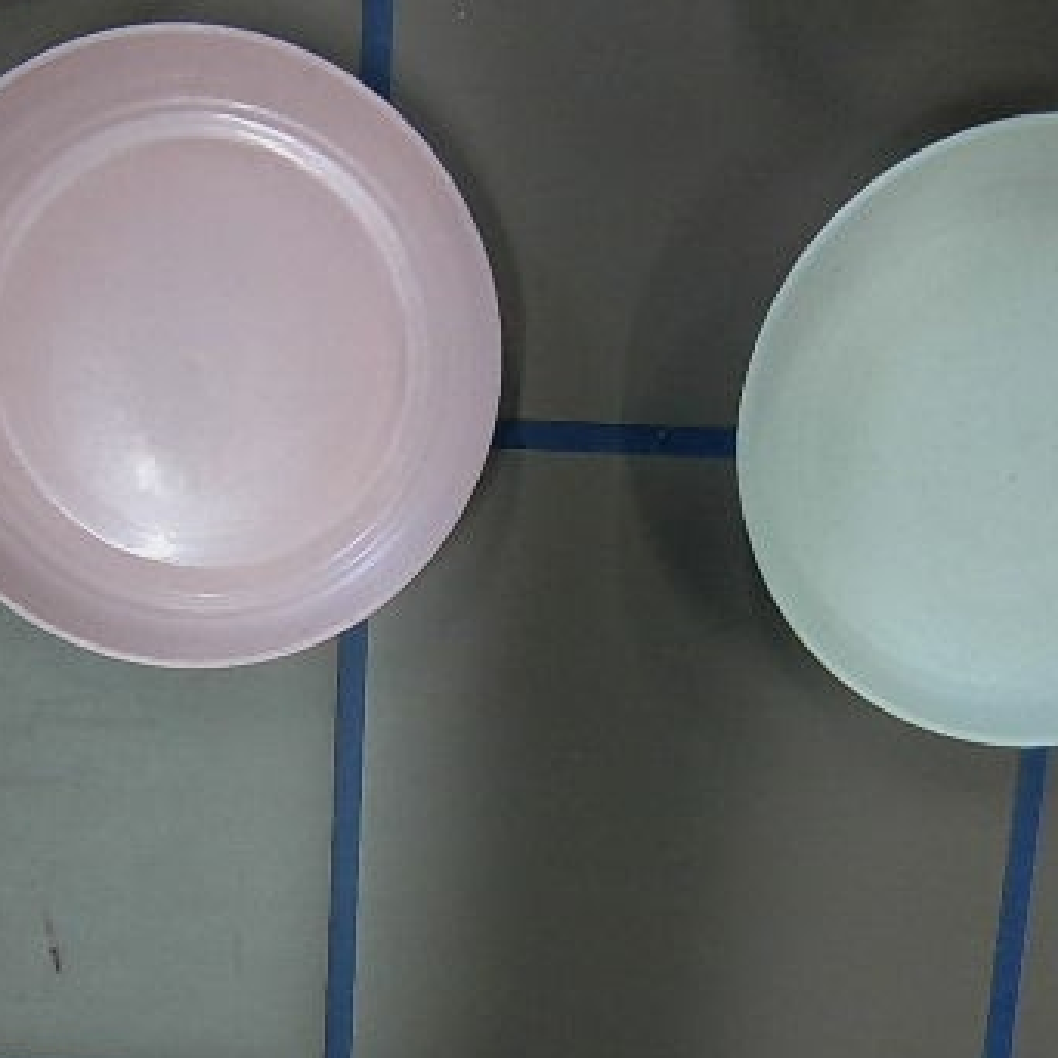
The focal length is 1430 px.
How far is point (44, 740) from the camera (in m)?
0.503
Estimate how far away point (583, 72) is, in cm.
46.3
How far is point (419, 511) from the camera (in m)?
0.472
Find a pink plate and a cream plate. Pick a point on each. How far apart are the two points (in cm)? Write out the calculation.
Pink plate: pixel (187, 344), depth ~ 47.5 cm
Cream plate: pixel (1037, 431), depth ~ 47.6 cm
Offset in the image plane ~ 28.4 cm
Depth offset = 47.6 - 47.5 = 0.1 cm
Distance = sqrt(offset in the image plane**2 + depth offset**2) = sqrt(28.4**2 + 0.1**2) = 28.4 cm
